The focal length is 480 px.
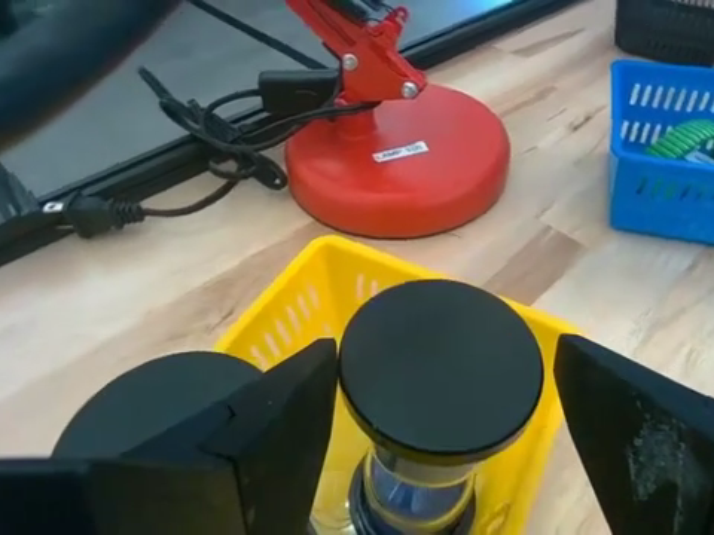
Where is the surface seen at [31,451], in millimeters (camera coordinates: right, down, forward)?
(-136, 77, 216)

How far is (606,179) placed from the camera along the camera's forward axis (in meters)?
0.303

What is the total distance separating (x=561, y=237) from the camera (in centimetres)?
27.1

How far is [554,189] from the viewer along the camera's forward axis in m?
0.300

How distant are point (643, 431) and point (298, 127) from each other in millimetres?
275

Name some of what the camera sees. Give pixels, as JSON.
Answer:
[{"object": "yellow mesh tray", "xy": [278, 318]}, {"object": "black-capped glass hourglass", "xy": [438, 373]}]

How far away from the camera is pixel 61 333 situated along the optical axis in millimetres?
258

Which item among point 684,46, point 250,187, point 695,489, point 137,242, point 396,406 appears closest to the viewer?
point 695,489

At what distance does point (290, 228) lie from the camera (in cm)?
29.7

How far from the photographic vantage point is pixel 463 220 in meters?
0.280

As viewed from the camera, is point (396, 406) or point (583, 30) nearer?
point (396, 406)

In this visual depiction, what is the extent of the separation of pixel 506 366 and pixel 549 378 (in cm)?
9.4

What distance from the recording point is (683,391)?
0.235 ft

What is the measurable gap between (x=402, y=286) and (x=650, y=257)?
0.215 m

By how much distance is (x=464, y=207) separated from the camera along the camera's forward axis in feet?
0.904

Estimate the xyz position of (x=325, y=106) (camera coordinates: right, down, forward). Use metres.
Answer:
(-0.019, -0.099, 0.300)

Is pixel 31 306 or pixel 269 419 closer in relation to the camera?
pixel 269 419

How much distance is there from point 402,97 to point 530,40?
9.98 inches
